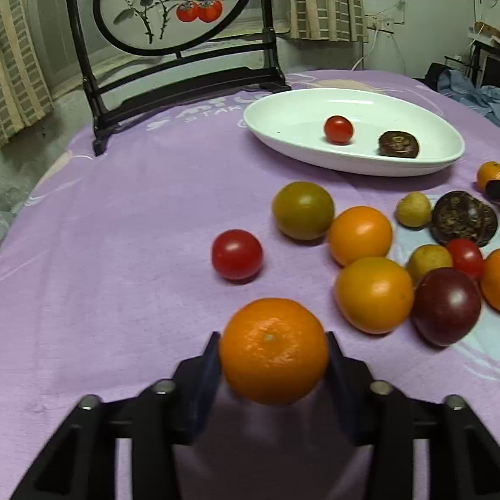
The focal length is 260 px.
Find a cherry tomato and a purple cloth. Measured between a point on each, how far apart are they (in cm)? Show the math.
Cherry tomato: at (237, 251), depth ≈ 13.8 cm
Purple cloth: at (102, 289), depth ≈ 15.2 cm
Gap across the image ≈ 10.0 cm
Depth gap = 15.2 - 13.8 = 1.4 cm
Distance = √(gap across the image² + depth gap²) = √(10.0² + 1.4²) = 10.1 cm
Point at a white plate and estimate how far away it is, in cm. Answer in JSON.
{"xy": [289, 120], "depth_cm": 29.1}
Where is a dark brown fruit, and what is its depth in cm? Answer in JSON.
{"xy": [447, 302], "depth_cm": 9.7}
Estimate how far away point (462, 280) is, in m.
0.10
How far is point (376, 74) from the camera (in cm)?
49.1
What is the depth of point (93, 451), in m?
0.04
